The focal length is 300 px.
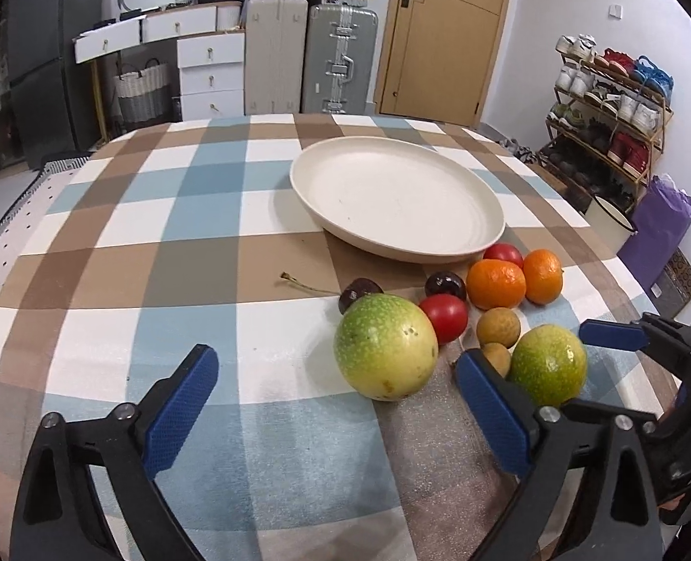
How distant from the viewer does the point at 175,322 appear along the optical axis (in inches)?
7.17

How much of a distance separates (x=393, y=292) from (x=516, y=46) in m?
2.757

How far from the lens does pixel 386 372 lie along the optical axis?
0.456ft

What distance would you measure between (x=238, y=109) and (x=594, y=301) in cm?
178.5

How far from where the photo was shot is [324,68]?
1374 mm

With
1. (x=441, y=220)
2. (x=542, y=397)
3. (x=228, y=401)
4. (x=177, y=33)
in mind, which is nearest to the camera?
(x=542, y=397)

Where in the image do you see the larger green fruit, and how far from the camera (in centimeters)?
(386,348), 14.0 centimeters

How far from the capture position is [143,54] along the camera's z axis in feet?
3.862

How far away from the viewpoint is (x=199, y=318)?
0.188 meters

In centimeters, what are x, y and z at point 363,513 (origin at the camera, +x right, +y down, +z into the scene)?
(1.0, 12.1, 12.2)

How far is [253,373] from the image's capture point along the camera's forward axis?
0.169m

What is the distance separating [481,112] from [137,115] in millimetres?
2749

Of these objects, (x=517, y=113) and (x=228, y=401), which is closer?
(x=228, y=401)

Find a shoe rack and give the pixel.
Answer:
(609, 113)

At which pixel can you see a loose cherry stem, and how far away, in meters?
[295,282], 0.220 meters

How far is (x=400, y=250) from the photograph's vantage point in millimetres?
216

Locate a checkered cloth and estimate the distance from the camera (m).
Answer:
[158,230], 0.240 m

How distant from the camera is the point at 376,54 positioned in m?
1.769

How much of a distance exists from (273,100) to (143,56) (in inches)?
39.41

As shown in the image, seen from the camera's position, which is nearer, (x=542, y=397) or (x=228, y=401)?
(x=542, y=397)

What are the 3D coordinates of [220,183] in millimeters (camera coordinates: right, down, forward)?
(-139, -107, 303)
